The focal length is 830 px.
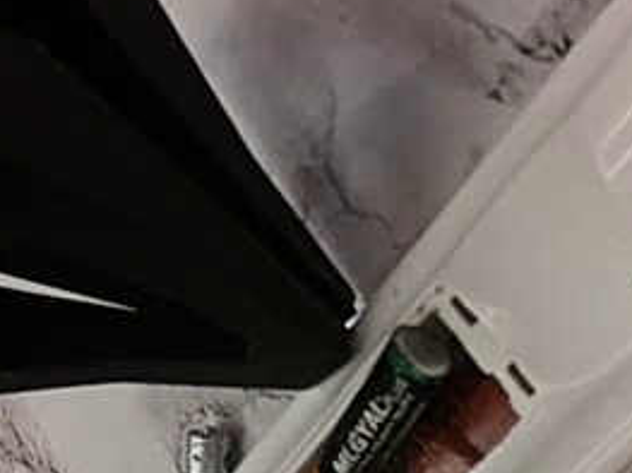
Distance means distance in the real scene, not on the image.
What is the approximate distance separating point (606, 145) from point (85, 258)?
0.227ft

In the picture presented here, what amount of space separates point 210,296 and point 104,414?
109 millimetres

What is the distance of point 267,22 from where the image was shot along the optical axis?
0.595 ft

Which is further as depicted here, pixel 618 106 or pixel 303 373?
pixel 303 373

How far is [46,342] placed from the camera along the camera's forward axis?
12.4 centimetres

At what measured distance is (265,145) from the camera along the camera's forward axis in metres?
0.177

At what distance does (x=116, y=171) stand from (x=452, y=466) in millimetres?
63

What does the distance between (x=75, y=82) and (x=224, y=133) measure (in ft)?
0.095

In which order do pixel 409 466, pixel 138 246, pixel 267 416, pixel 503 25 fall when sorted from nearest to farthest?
pixel 138 246 < pixel 409 466 < pixel 503 25 < pixel 267 416

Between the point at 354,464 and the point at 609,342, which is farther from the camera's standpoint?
the point at 354,464

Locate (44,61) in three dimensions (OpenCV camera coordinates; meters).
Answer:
(-0.032, -0.021, 0.092)

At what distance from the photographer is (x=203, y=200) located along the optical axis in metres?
0.108

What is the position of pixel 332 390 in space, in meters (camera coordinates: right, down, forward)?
(0.003, 0.025, 0.134)

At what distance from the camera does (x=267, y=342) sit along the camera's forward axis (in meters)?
0.125

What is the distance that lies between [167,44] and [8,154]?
0.121 ft

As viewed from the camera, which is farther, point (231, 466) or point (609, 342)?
point (231, 466)

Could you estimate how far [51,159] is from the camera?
89 mm

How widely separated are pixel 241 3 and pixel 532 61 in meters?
0.078

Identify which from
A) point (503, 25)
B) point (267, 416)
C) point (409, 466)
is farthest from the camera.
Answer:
point (267, 416)

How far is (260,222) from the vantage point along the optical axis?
0.124 meters

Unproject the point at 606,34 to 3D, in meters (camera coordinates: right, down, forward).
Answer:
(0.040, -0.029, 0.109)

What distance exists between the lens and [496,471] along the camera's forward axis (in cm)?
11.1

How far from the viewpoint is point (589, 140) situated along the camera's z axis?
0.108m
